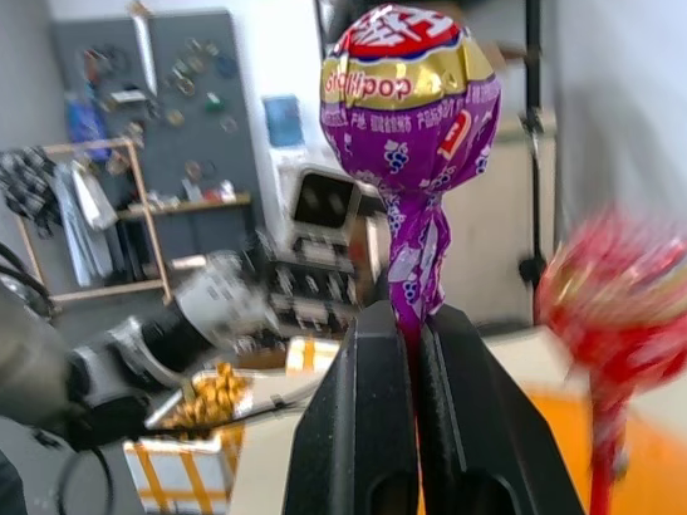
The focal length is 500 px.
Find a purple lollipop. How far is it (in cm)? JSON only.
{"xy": [410, 92], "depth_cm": 8.3}
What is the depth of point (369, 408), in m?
0.063
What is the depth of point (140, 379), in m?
0.346
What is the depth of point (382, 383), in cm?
6.7
